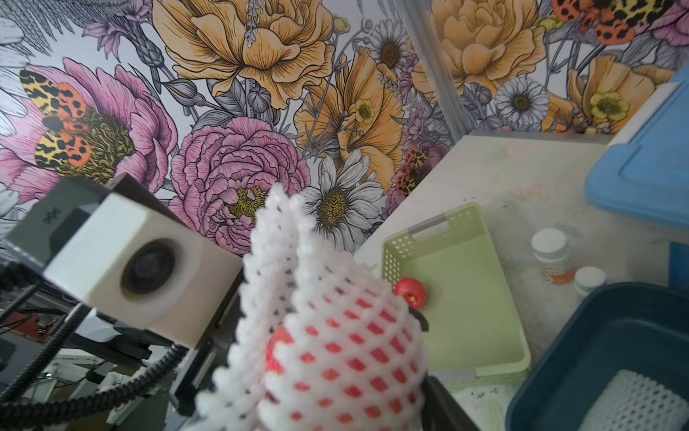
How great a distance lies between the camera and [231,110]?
599 mm

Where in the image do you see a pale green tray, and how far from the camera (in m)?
(453, 317), 0.474 m

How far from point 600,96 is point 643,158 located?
33.0 cm

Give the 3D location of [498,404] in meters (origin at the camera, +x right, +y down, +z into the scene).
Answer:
(0.215, 0.247, 0.358)

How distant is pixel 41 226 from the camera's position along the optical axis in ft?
0.283

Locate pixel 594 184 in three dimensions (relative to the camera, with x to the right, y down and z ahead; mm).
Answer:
(272, -31, 298)

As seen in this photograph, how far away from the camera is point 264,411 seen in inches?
2.39

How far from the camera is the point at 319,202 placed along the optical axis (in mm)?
737

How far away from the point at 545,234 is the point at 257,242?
1.472 ft

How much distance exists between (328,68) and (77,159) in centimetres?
54.7

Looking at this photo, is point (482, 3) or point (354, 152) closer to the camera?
point (482, 3)

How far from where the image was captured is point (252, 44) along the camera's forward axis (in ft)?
1.920

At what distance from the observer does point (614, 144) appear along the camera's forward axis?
0.316 meters

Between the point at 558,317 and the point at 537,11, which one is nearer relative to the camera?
the point at 558,317

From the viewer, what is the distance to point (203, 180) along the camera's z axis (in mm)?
610

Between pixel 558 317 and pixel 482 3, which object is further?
pixel 482 3

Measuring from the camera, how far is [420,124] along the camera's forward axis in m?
0.800

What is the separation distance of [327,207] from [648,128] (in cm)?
59.3
